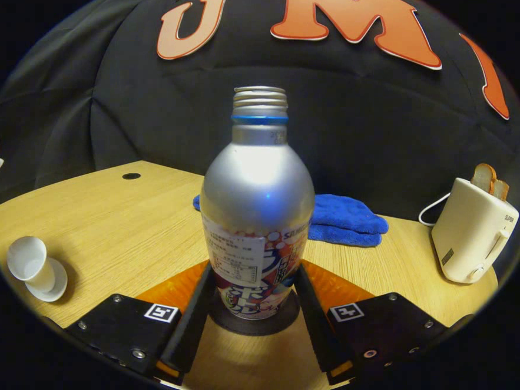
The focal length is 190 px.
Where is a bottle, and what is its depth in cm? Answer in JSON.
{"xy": [258, 188], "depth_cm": 7.4}
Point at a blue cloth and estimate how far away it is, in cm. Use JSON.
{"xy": [347, 224], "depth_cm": 25.6}
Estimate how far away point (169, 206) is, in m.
0.29
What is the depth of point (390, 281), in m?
0.16
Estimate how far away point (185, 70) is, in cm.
36.0
